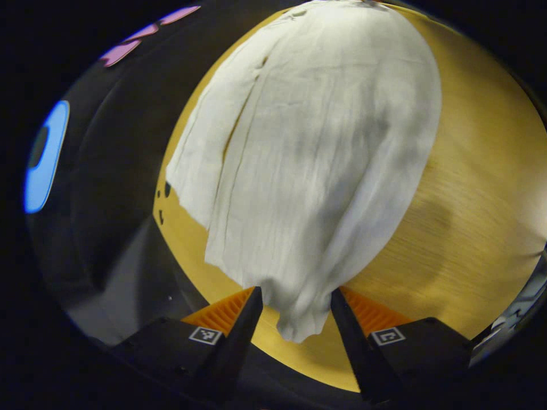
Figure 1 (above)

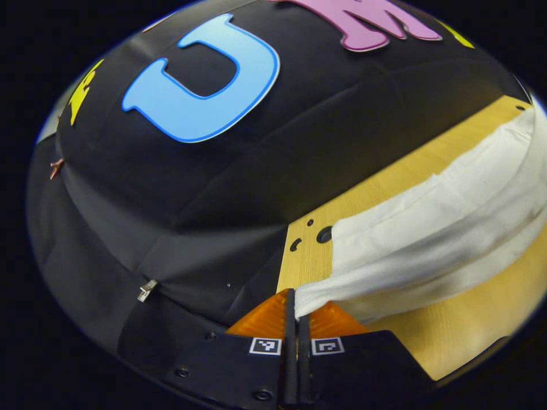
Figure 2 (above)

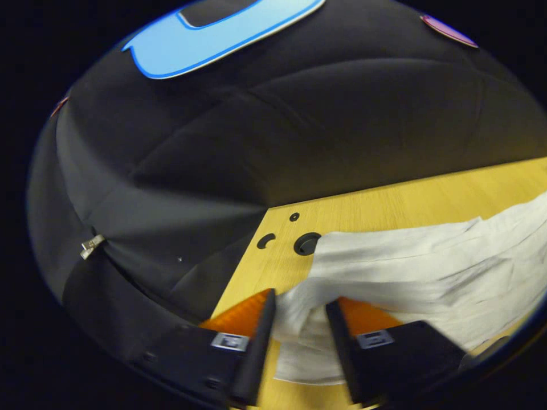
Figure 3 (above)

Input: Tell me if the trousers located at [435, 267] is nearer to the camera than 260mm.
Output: yep
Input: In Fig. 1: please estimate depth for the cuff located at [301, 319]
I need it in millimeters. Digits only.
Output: 131
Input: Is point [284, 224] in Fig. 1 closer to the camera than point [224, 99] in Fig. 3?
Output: yep
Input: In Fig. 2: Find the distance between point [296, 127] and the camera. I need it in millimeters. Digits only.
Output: 318
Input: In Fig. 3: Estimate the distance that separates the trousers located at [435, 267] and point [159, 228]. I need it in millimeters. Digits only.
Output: 591
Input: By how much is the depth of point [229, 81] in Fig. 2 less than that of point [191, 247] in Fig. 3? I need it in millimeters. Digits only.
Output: 241
